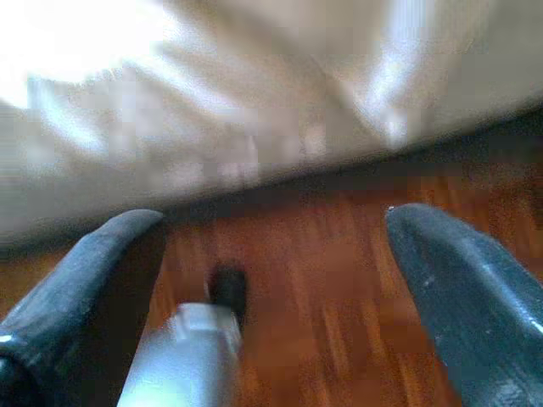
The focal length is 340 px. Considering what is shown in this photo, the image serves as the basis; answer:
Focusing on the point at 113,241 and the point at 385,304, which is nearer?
the point at 113,241

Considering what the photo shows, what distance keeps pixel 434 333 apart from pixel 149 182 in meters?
0.259

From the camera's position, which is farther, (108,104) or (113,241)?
(108,104)

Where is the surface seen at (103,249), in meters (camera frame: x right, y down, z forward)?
(-0.034, 0.010, 0.069)

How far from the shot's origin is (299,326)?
0.675 m

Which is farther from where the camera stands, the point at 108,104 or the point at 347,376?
the point at 347,376

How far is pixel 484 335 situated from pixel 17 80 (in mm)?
262

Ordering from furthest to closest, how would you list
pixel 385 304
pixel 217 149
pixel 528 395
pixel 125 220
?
pixel 385 304 → pixel 217 149 → pixel 125 220 → pixel 528 395

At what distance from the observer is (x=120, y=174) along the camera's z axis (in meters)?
0.264

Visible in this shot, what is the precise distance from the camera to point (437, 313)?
7.6 cm

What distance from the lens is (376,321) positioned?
671mm

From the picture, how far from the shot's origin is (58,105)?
0.713ft

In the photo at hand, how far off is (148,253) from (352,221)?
0.611 m

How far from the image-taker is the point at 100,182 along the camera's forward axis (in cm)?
26.7

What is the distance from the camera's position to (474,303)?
0.210 ft

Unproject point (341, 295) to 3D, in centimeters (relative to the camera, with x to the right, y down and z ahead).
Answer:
(14.3, 19.0, 67.0)

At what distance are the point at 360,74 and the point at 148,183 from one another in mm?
192

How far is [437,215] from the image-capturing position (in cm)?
8.4

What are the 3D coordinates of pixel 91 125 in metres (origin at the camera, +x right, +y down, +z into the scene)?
(-0.119, -0.050, 0.227)

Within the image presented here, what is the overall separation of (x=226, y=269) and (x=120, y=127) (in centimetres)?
47.3

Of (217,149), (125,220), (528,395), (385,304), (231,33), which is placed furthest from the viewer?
(385,304)

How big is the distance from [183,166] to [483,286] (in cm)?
24.6

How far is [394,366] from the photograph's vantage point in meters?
0.675
